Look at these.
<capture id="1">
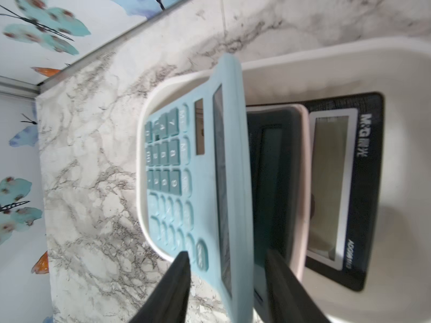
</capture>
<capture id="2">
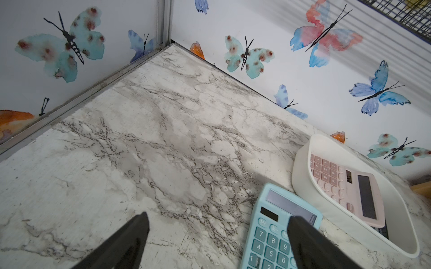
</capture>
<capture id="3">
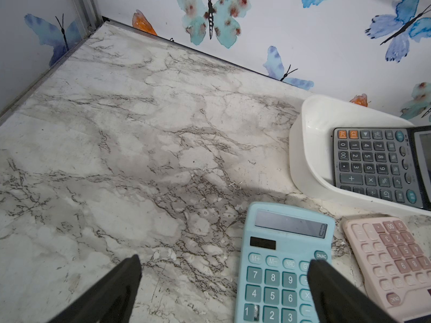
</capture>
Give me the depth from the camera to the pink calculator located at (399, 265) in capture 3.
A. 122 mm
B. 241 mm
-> B. 241 mm
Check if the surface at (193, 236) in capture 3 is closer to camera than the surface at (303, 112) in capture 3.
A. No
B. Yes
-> B. Yes
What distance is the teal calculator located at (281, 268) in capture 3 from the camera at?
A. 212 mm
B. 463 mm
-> A. 212 mm
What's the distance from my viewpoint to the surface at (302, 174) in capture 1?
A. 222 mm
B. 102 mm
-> B. 102 mm
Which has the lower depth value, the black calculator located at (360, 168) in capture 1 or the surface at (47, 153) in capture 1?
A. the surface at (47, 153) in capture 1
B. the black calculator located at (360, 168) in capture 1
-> B. the black calculator located at (360, 168) in capture 1
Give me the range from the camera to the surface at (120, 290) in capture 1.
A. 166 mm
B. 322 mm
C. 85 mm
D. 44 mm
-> B. 322 mm
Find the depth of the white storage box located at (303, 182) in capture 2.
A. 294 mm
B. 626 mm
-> A. 294 mm
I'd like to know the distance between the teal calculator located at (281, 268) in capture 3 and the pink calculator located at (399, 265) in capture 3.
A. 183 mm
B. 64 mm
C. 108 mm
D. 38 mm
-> A. 183 mm
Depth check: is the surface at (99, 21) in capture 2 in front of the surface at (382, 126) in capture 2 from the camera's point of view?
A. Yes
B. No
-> A. Yes
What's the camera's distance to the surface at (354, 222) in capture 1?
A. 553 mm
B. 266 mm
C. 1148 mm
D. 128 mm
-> D. 128 mm
